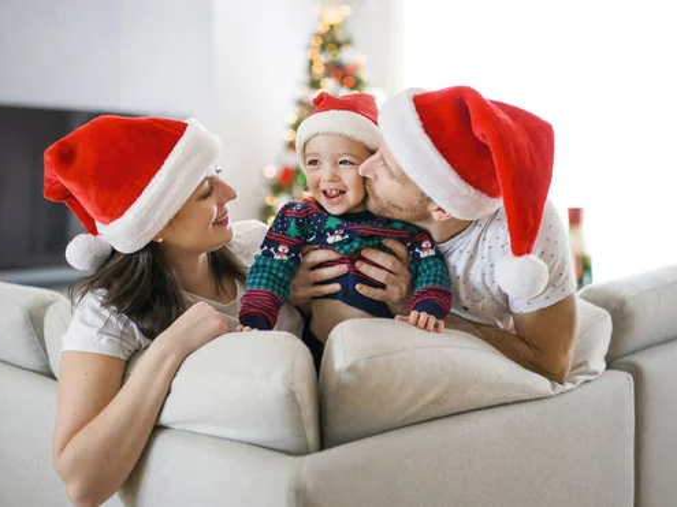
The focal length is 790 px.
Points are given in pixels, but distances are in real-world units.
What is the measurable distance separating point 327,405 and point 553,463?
48 centimetres

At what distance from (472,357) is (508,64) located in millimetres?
4744

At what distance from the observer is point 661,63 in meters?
4.86

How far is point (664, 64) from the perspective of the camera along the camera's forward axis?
15.9ft

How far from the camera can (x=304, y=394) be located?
45.1 inches

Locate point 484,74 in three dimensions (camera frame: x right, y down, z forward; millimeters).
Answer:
(1081, -1325, 5859)

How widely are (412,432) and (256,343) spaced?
0.91 ft

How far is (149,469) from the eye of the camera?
127cm

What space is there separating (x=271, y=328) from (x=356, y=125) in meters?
0.49

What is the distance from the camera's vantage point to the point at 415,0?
6412mm

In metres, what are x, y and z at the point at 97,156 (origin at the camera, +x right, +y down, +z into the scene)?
(-0.46, -0.19, 1.50)

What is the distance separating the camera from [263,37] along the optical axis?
6317 mm

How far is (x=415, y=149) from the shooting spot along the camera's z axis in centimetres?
148

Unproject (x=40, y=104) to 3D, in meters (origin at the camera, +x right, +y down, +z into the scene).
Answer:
(-1.82, -0.91, 4.78)

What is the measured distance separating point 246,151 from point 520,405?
506 centimetres

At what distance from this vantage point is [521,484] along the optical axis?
4.43ft

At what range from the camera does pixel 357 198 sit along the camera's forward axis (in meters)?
1.69

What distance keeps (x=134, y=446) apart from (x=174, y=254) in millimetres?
570

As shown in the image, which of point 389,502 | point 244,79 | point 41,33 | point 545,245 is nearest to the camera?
point 389,502

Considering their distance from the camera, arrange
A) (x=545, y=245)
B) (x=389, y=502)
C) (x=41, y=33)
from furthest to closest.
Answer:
(x=41, y=33), (x=545, y=245), (x=389, y=502)

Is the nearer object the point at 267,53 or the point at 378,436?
the point at 378,436

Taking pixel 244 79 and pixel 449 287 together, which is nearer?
pixel 449 287

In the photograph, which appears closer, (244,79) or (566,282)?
(566,282)
